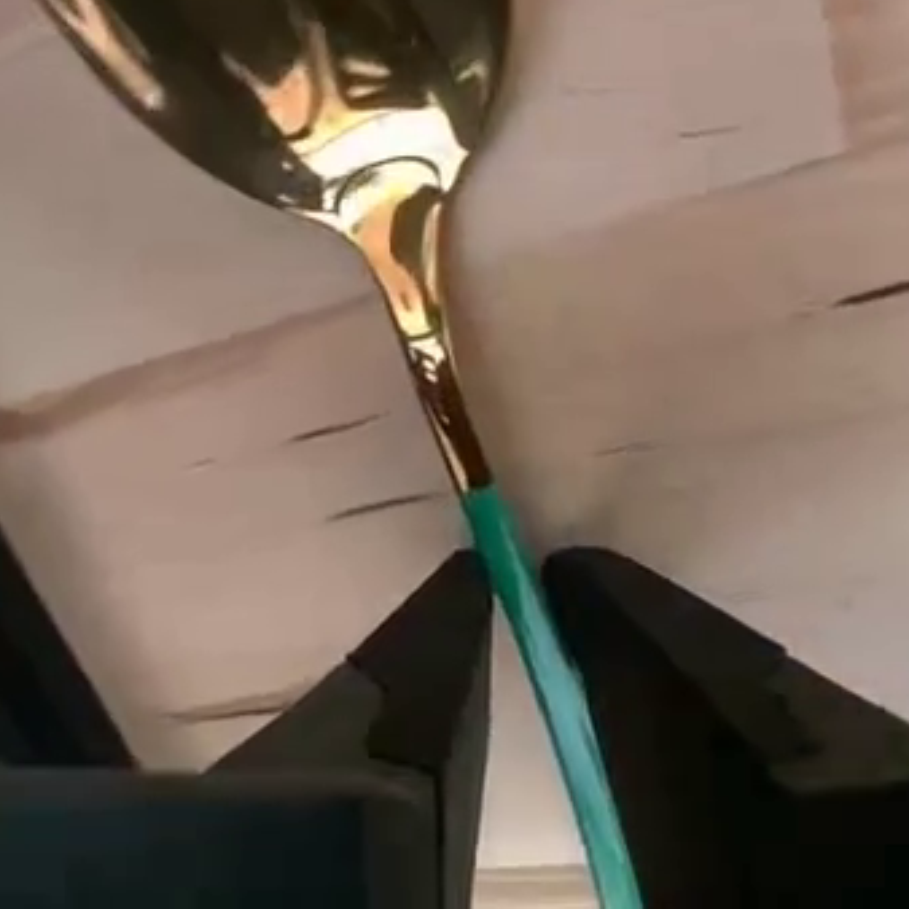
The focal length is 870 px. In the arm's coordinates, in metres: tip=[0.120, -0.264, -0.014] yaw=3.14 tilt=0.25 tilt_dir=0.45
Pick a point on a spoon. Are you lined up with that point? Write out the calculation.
Spoon: at (361, 130)
Going straight down, the gripper lands at: (542, 585)
Error right in the picture ~ -0.016 m
Error up in the picture ~ 0.056 m
Picture right, in the arm's axes = (cos(yaw), sin(yaw)) = (cos(3.14), sin(3.14)) = (-1.000, 0.002)
Picture up, in the arm's axes = (-sin(yaw), cos(yaw)) = (-0.002, -1.000)
Move = error right * picture right + error up * picture up = -0.016 * (-1.000, 0.002) + 0.056 * (-0.002, -1.000) = (0.016, -0.056) m
Goal = tip + move = (0.120, -0.264) + (0.016, -0.056) = (0.136, -0.320) m
Distance to move = sqrt(0.016**2 + (-0.056)**2) = 0.058 m
Lined up (within 0.02 m)? 0.058 >= 0.02, so no
